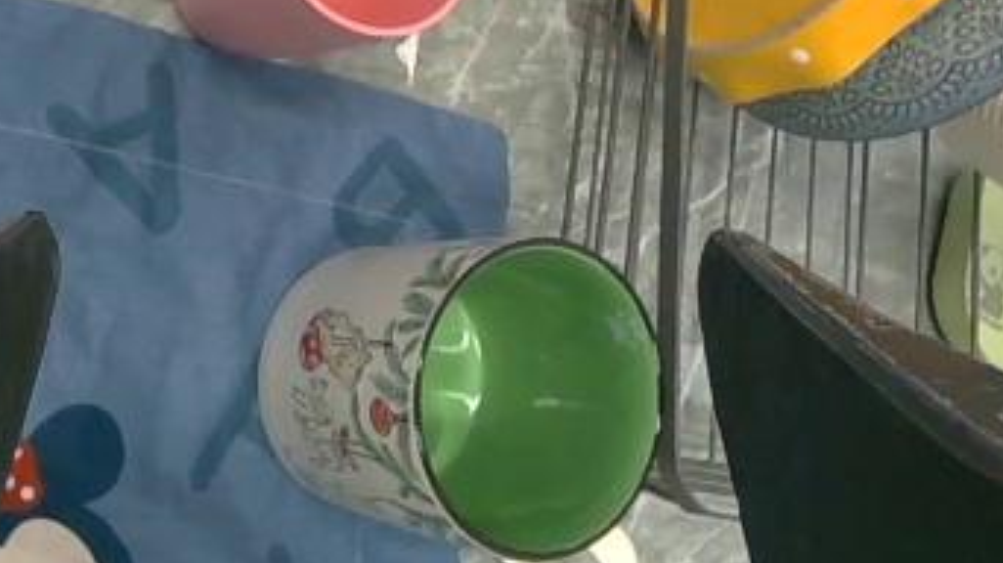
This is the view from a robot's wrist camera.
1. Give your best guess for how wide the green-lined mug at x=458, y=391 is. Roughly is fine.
14 centimeters.
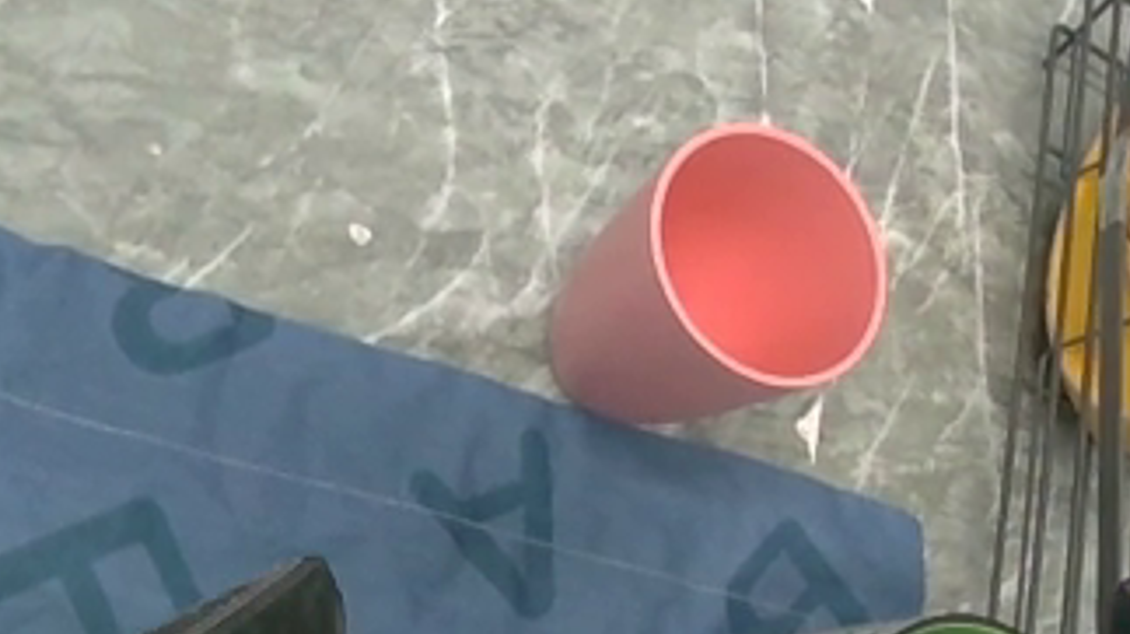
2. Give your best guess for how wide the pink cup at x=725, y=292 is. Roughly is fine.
7 centimeters.
